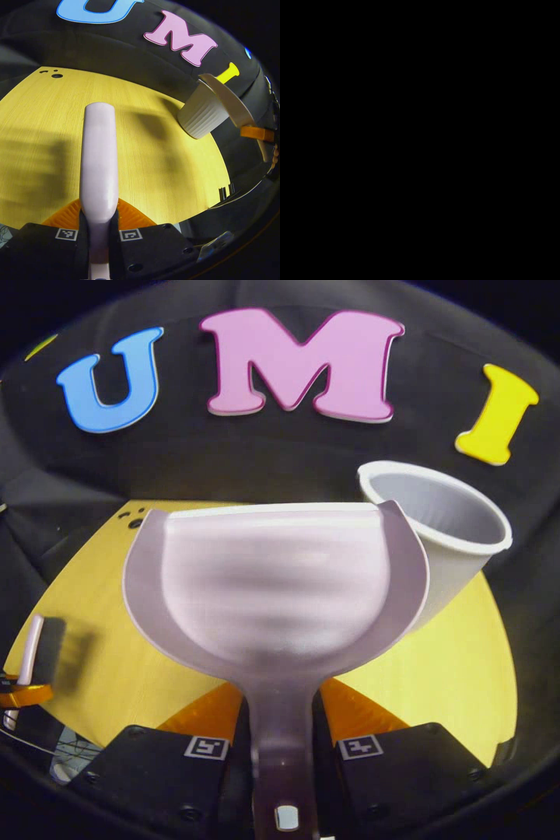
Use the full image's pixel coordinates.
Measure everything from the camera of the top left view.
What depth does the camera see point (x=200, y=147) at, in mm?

It's roughly 566 mm from the lens.

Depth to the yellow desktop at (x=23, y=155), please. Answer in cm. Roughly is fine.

That's 17 cm.

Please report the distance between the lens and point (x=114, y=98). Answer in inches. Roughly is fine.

Around 18 in.

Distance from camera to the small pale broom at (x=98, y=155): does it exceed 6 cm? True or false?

True.

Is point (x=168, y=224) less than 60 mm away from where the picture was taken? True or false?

False.

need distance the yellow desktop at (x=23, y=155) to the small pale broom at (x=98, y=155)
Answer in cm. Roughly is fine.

It's about 21 cm.

